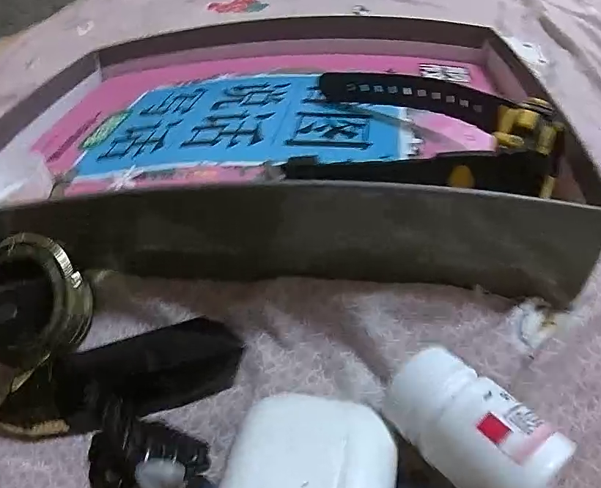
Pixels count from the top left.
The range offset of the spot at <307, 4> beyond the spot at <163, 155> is 9.3 in.
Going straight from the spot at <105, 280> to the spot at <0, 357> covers 1.9 in.
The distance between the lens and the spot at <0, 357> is 4.6 in.
